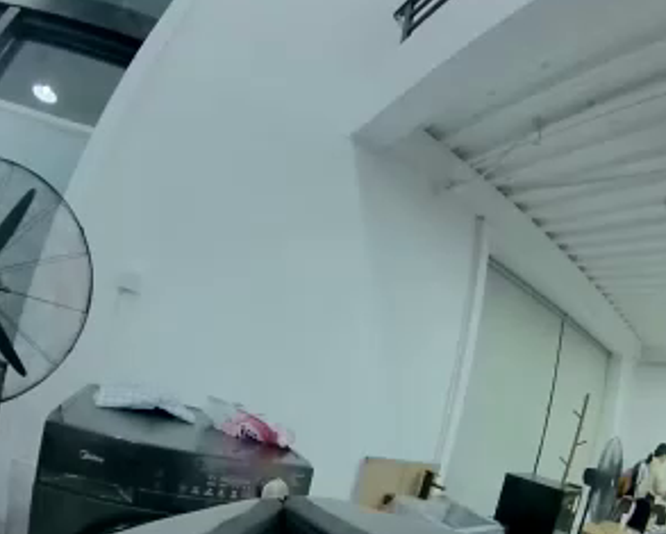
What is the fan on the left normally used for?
It is used to move air and keep people cool.

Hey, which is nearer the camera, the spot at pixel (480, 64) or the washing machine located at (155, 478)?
the washing machine located at (155, 478)

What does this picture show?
It shows a white-walled indoor space with a dark washing machine, a large fan on the left and assorted items in the background on the right.

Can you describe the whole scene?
The camera looks at a tilted angle across a room with plain white walls and a ribbed white ceiling on the right. A dark front-control appliance with a few soft items on top stands at the lower left, near a large round fan. Farther back on the right are pale panels, a dark box-like object, a branched stand and another fan.

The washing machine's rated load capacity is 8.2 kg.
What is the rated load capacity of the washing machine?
Its rated load capacity is 8.2 kg.

